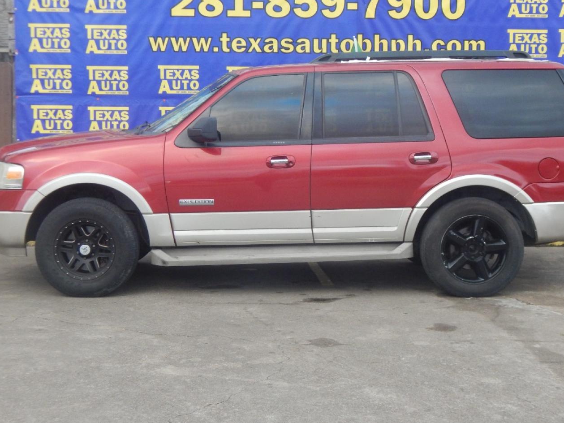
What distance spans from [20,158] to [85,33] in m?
3.58

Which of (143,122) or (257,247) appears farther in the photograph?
(143,122)

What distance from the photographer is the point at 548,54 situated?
983cm

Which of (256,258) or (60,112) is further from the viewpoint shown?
(60,112)

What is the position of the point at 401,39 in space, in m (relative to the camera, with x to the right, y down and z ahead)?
(1.48, -2.14, 9.76)

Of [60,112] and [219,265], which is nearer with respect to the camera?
[219,265]

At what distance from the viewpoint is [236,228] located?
6485 millimetres

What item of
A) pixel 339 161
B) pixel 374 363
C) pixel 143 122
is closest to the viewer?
pixel 374 363

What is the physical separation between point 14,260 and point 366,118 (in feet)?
13.8

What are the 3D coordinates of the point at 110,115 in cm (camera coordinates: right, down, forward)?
(-209, -117, 966)

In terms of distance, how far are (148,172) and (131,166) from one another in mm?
152

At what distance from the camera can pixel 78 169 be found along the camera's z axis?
21.0 feet

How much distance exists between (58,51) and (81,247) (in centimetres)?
393

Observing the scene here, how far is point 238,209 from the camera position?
6450mm

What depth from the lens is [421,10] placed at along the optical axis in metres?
9.74

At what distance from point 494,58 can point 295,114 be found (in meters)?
1.89

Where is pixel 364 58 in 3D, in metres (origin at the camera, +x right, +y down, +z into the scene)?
(0.73, -1.34, 6.90)

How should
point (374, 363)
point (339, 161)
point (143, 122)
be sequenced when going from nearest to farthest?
1. point (374, 363)
2. point (339, 161)
3. point (143, 122)

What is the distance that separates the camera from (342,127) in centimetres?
657

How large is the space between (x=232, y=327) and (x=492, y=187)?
2.53 meters

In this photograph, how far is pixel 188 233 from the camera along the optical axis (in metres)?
6.48

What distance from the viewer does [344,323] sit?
5831 mm

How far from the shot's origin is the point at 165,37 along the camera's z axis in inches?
379
